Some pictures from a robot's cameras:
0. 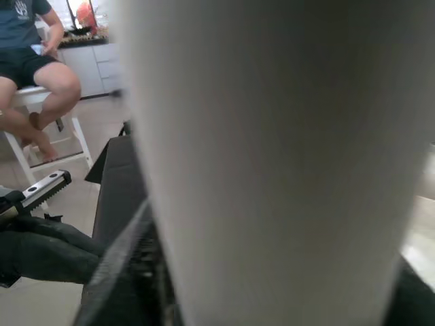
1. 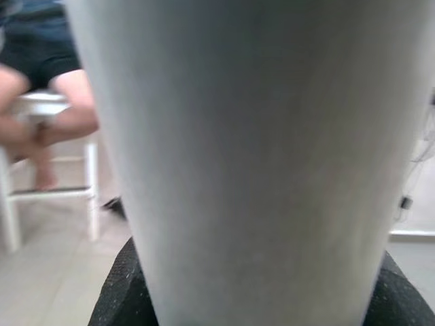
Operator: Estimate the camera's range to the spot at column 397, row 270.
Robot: 68 millimetres.
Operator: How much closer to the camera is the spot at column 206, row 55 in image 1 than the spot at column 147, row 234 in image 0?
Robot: 26 millimetres.
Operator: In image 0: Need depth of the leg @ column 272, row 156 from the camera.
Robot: 48 millimetres.
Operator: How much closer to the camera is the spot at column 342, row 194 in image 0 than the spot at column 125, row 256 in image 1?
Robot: 21 millimetres.
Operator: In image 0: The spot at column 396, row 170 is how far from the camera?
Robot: 50 millimetres.
